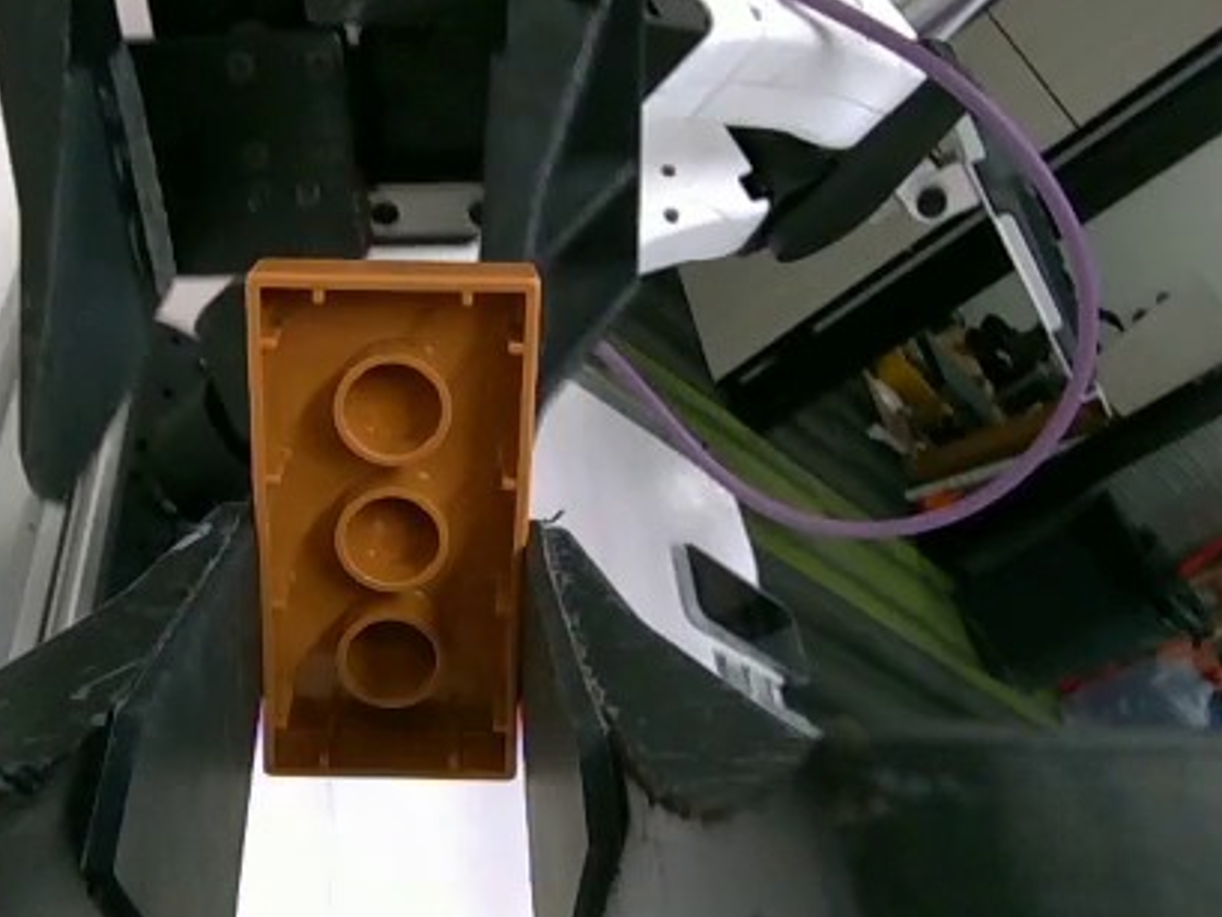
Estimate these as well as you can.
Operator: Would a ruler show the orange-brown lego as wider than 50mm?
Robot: No
